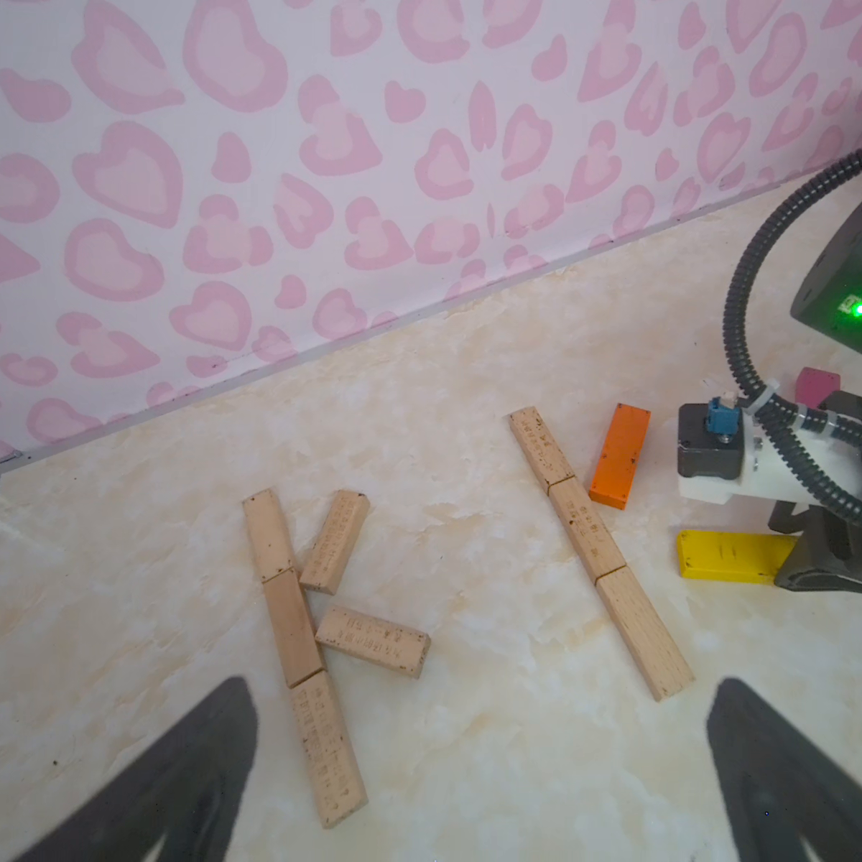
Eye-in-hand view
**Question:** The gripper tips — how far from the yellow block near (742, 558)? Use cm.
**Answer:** Roughly 29.6 cm.

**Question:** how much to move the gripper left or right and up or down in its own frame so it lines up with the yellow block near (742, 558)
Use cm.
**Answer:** To line the gripper up with the yellow block near (742, 558) in its own frame, it should move 17.8 cm right and 13.5 cm down.

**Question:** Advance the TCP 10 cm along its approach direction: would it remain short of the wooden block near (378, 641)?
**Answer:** Yes

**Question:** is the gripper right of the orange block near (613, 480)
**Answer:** No

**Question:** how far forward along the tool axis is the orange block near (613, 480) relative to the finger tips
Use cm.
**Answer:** 25.8 cm.

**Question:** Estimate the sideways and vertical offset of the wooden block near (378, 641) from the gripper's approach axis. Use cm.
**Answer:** Move the gripper 6.9 cm left and 17.7 cm down.

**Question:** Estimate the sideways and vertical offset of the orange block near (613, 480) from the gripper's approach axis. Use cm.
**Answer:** It's 10.3 cm right and 11.7 cm down.

